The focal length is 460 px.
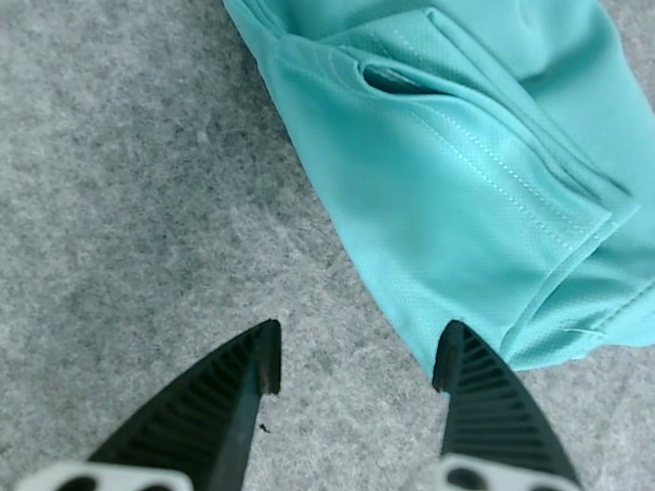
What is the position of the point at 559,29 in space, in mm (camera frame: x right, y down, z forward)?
(85, -82, 174)

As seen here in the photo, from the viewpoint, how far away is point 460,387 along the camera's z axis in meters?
0.098

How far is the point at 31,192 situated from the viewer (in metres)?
0.159

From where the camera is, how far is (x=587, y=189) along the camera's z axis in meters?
0.162

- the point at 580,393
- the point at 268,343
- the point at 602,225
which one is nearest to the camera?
the point at 268,343

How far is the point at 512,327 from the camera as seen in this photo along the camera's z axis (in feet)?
0.529

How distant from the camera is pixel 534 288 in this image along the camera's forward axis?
160mm

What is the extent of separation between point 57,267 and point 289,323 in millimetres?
83

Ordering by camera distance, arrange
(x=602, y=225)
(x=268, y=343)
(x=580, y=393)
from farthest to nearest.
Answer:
(x=580, y=393) > (x=602, y=225) > (x=268, y=343)

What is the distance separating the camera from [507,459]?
0.079 metres

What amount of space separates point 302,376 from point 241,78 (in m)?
0.112

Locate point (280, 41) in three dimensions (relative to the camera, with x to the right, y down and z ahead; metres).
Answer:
(-0.018, -0.068, 0.154)

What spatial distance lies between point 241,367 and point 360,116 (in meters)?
0.096

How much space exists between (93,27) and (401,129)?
112 millimetres

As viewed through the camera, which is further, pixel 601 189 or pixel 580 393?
pixel 580 393

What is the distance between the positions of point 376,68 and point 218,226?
3.07 inches

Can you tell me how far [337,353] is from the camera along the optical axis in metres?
0.175

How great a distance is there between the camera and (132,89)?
16.2cm

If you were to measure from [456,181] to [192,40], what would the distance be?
0.106 meters

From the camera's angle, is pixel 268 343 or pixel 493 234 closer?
pixel 268 343

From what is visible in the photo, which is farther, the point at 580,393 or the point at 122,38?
the point at 580,393

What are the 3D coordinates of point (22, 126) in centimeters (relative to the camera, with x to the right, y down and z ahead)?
(-10.7, -4.1, 15.8)

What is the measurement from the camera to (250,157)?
0.554ft
